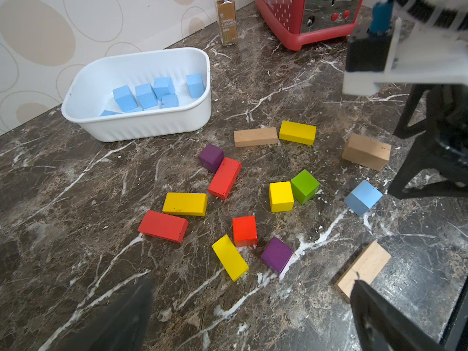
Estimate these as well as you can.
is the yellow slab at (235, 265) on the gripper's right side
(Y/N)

N.

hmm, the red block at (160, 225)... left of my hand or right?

Left.

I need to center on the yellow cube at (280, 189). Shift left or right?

Right.

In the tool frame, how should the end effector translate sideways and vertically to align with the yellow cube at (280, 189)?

Right 40 mm and down 52 mm.

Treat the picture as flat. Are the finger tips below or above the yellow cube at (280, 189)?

Below.

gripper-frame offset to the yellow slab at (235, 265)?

Left 21 mm, down 117 mm and forward 112 mm.

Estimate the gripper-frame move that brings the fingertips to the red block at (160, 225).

Left 127 mm, down 92 mm and forward 155 mm.

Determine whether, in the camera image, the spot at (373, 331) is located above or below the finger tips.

Below.

